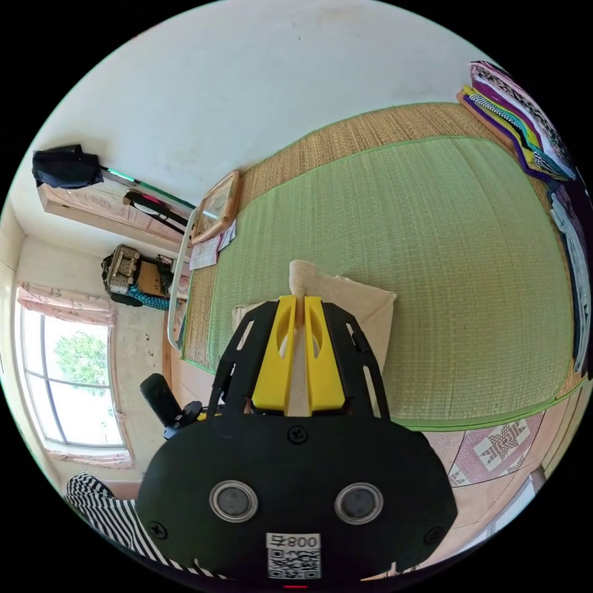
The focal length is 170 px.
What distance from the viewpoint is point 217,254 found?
72.3cm

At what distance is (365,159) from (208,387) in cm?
212.2

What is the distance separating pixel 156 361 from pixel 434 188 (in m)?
3.396

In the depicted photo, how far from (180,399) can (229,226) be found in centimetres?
269.2

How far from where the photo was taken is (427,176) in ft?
0.913

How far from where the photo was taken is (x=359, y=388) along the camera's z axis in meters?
0.063

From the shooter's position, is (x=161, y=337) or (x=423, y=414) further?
(x=161, y=337)

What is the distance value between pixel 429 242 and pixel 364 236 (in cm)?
14.6

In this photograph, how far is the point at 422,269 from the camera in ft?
0.925

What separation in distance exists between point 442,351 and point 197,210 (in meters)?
1.279

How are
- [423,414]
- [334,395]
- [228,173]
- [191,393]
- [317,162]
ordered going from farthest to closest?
[191,393] → [228,173] → [317,162] → [423,414] → [334,395]

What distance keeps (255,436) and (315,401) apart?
0.087ft

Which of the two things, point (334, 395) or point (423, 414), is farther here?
point (423, 414)

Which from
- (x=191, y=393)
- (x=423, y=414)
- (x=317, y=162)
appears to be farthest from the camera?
(x=191, y=393)

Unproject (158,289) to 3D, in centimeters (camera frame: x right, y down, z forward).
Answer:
(-176.6, -14.6, 178.7)

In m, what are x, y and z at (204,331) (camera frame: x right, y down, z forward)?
(-0.405, 0.134, 0.687)

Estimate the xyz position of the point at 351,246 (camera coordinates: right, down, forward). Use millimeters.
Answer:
(130, -127, 379)

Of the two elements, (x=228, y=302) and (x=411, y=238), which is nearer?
(x=411, y=238)

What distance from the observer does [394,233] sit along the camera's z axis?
32.3 centimetres

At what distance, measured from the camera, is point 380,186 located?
35.1 cm

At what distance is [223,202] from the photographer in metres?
0.689

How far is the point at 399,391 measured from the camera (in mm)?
267

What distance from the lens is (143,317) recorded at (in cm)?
197.7
